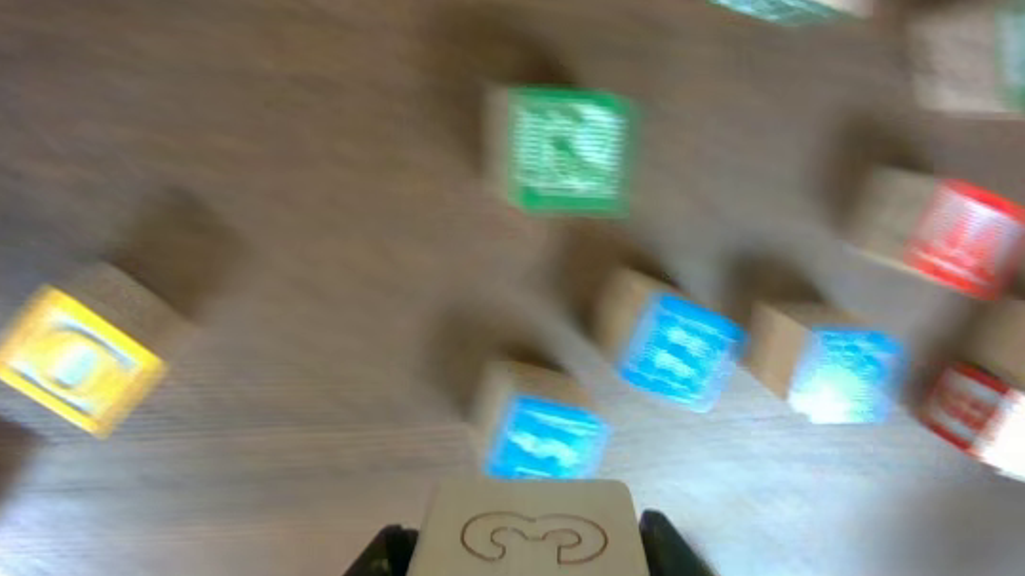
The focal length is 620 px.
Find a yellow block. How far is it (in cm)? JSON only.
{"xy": [65, 358], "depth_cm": 15.7}
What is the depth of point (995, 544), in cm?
29.5
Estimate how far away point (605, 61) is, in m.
0.183
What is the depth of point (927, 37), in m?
0.197
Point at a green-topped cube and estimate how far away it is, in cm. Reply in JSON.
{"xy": [560, 130], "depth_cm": 15.8}
